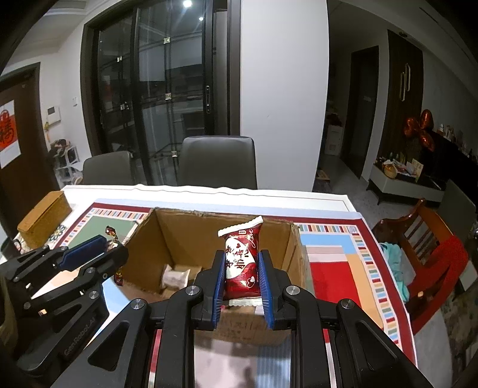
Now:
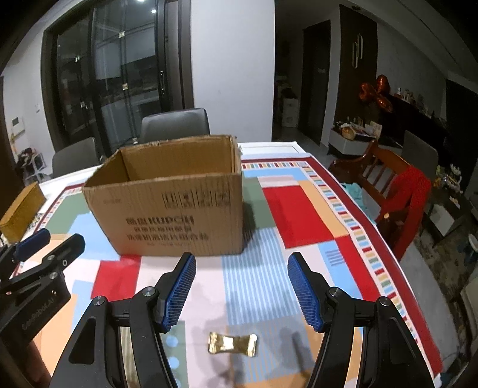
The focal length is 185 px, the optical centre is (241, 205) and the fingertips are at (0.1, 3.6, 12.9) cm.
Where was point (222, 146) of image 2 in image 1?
[280, 231]
